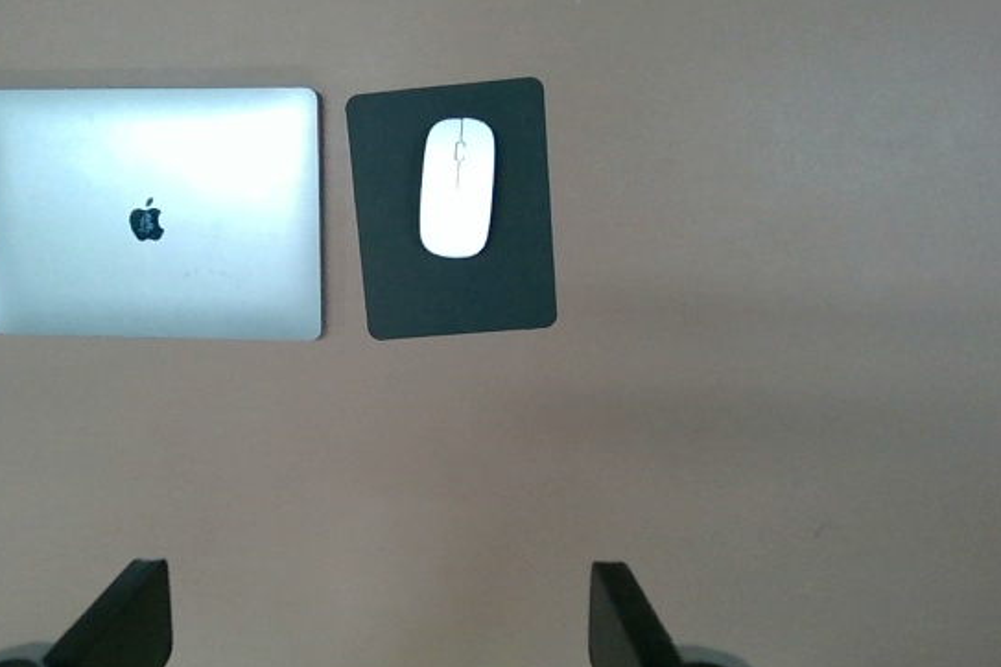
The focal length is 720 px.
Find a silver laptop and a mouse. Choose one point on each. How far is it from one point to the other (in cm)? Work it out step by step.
Silver laptop: at (142, 210), depth: about 61.2 cm
Mouse: at (461, 144), depth: about 58.5 cm
Offset across the image: about 27.7 cm
Depth offset = 61.2 - 58.5 = 2.7 cm
Straight-line distance = sqrt(offset across the image^2 + depth offset^2) = sqrt(27.7^2 + 2.7^2) = 27.8 cm
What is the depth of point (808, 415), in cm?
62.3
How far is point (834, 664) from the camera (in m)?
0.665
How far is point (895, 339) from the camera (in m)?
0.607
